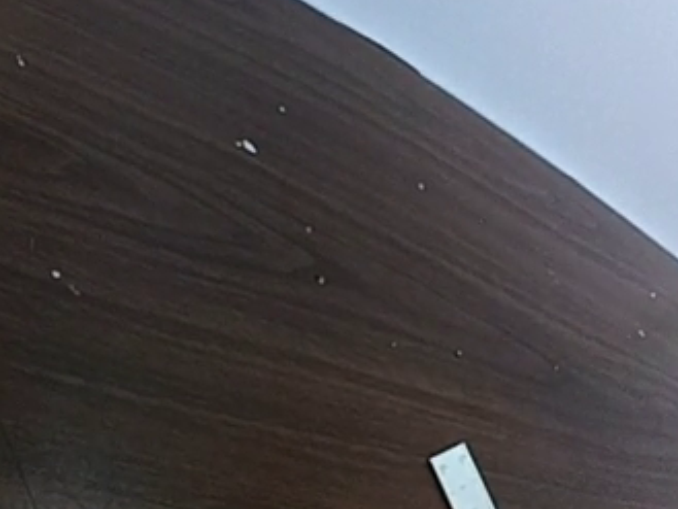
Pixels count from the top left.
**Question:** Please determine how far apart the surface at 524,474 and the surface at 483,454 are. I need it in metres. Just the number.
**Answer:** 0.036

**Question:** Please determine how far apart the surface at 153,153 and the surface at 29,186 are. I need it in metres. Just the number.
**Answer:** 0.069

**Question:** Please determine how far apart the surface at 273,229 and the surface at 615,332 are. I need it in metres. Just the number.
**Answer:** 0.344

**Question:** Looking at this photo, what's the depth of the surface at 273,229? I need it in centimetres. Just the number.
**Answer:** 34.3

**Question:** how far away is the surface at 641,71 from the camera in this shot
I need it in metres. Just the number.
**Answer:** 0.584

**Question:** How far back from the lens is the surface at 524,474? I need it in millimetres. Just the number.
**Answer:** 373

